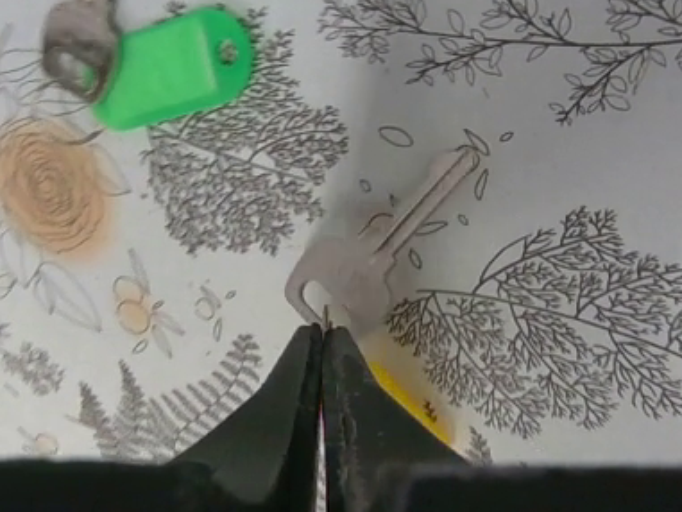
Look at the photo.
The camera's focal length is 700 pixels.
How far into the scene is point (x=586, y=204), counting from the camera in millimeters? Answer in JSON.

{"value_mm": 149}

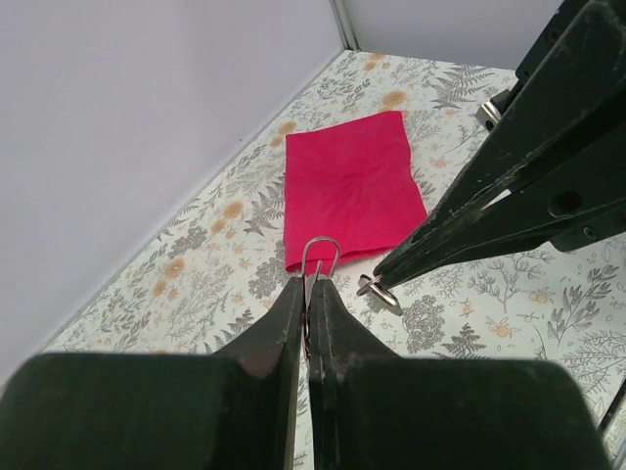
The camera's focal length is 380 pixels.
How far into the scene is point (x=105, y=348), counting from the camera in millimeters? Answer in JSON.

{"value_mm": 621}

